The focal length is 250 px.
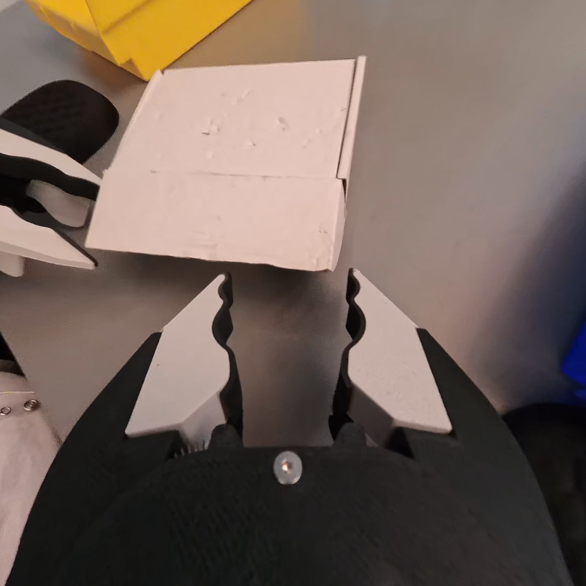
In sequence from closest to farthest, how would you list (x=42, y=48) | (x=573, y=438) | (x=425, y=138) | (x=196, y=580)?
(x=196, y=580)
(x=573, y=438)
(x=425, y=138)
(x=42, y=48)

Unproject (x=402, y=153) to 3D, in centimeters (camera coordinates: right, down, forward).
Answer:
(8.8, -11.3, 20.3)

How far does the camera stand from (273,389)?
15.4 centimetres

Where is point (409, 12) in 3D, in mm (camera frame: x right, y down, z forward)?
(123, -295, 264)

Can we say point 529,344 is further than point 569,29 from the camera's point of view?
No

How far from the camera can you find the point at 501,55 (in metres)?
0.225

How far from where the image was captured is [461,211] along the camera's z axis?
0.585 ft

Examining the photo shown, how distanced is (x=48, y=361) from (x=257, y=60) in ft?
1.137

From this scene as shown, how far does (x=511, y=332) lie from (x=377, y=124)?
191 millimetres

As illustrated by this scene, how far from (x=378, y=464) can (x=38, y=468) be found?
0.291 m

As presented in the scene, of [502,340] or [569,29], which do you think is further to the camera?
[569,29]

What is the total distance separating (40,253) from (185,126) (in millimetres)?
118

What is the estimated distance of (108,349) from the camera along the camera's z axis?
0.178 meters

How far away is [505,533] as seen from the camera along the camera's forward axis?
4.5 centimetres

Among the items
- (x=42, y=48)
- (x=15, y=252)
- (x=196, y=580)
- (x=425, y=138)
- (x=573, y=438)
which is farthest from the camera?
(x=42, y=48)

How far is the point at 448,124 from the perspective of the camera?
206 millimetres

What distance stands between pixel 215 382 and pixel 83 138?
12.23 inches

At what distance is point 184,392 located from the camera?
2.72 inches

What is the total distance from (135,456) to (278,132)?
0.167 metres

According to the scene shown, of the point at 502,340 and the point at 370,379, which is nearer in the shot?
the point at 370,379

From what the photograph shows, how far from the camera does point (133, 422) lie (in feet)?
0.202

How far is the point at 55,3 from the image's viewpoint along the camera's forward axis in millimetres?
312

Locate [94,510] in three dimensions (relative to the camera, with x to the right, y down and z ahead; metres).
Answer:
(-0.038, 0.041, 0.047)
